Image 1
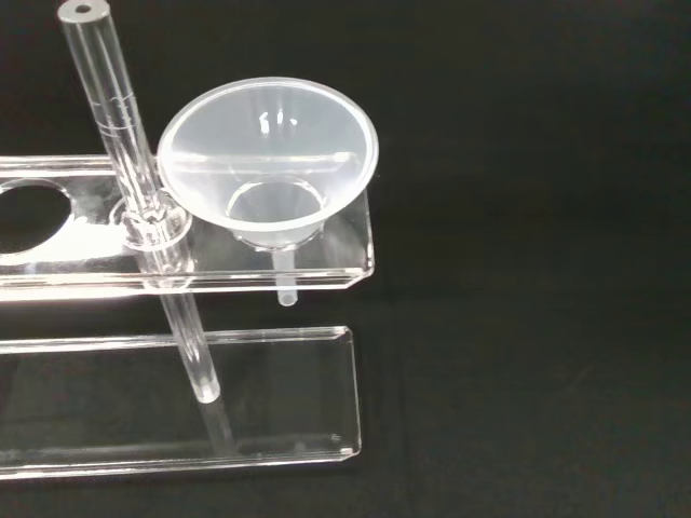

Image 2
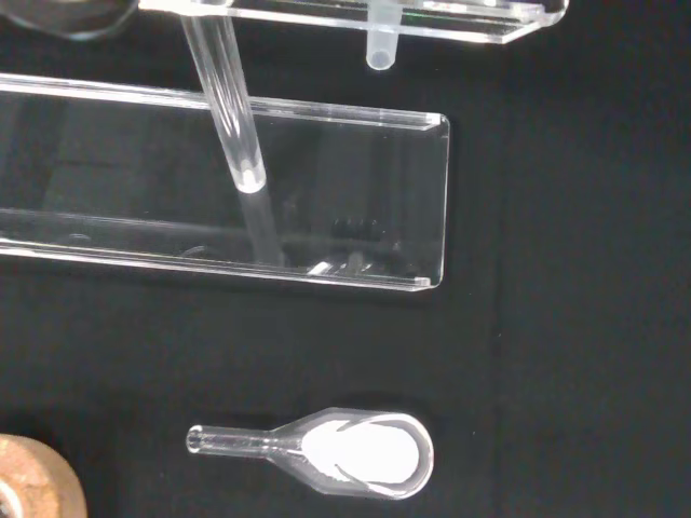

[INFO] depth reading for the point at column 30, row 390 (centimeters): 30.0
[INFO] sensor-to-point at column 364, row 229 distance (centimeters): 33.0
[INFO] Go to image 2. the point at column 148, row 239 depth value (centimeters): 32.5
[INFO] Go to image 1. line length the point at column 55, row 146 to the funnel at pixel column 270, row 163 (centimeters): 36.1
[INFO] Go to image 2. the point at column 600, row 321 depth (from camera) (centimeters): 31.9
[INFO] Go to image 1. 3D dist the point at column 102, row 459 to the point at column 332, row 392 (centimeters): 15.0
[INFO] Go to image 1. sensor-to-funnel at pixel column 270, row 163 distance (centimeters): 31.2
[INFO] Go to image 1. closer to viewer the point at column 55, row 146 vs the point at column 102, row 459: point at column 102, row 459
